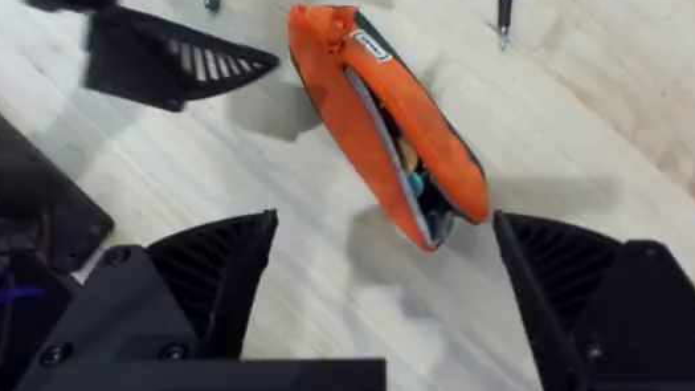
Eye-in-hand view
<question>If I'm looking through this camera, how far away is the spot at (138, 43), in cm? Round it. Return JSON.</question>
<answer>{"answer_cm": 26}</answer>
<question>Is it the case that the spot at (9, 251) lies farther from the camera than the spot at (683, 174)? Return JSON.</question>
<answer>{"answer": true}</answer>
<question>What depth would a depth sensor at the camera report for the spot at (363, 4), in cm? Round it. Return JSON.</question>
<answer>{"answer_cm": 45}</answer>
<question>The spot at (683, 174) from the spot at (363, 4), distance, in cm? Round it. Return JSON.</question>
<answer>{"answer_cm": 33}</answer>
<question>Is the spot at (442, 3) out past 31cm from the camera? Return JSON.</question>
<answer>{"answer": true}</answer>
